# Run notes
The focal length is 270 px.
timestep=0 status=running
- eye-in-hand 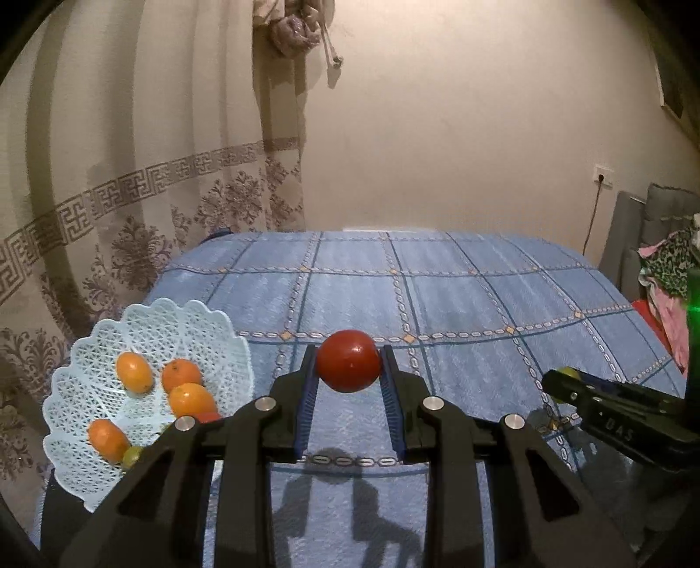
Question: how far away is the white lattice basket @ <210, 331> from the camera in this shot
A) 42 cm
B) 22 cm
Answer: B

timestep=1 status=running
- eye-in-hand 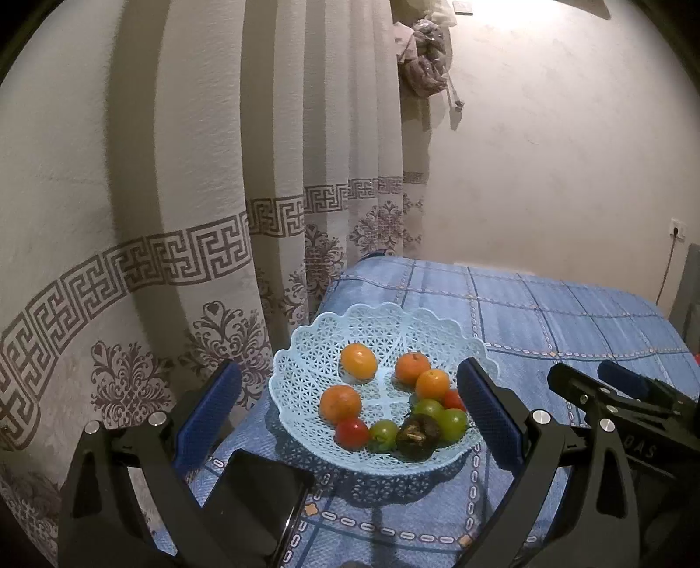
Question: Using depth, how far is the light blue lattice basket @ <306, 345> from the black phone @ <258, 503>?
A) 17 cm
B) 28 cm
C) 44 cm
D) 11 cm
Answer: A

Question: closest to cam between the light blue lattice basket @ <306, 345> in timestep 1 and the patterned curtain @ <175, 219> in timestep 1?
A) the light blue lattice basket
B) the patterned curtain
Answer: B

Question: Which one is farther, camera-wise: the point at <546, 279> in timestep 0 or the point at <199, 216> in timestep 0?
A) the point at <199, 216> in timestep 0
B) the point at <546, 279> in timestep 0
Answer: A

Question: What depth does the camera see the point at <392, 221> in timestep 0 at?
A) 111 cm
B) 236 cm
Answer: A

